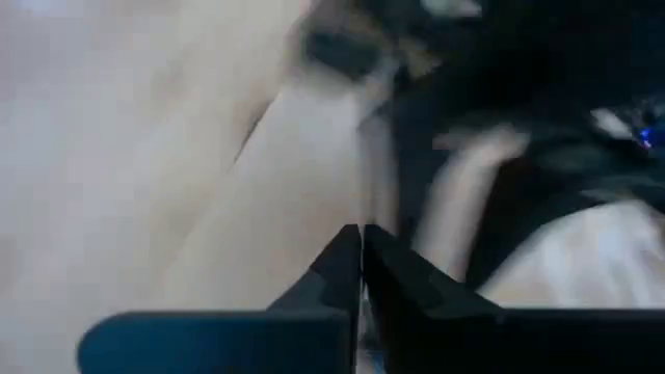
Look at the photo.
Question: Please report the distance between the lens and the spot at pixel (163, 63). (Unit: inches)
Answer: About 8.1 inches

Question: Which one is deeper in the image, the spot at pixel (61, 196) or the spot at pixel (21, 281)?
Answer: The spot at pixel (61, 196)

Question: Is the spot at pixel (16, 178) at a shallower depth than the spot at pixel (278, 48)?
Answer: Yes

